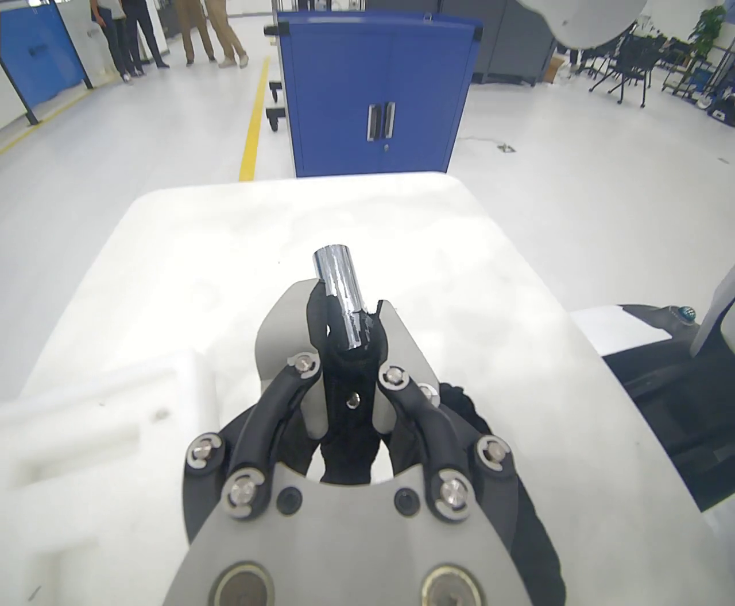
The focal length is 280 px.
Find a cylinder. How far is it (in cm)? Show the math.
Position in the image: (333, 261)
Opposite edges: (327, 300), (360, 292)
Size in pixels = sqrt((360 - 327)**2 + (300 - 292)**2) = 34 px
Actual size ~ 1.5 cm
Depth = focal length * actual size / size in pixels = 280 * 1.5 / 34 = 12.4 cm
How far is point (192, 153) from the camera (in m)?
1.999
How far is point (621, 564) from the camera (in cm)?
16.9
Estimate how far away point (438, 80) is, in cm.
88.1
